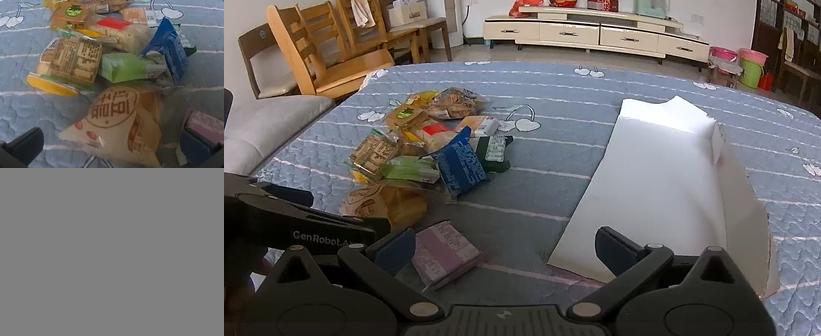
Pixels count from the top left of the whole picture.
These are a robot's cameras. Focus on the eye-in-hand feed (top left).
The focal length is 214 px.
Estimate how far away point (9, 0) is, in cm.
36.9
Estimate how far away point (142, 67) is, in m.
0.196
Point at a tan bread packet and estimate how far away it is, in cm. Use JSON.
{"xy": [122, 125], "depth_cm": 13.9}
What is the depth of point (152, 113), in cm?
15.7
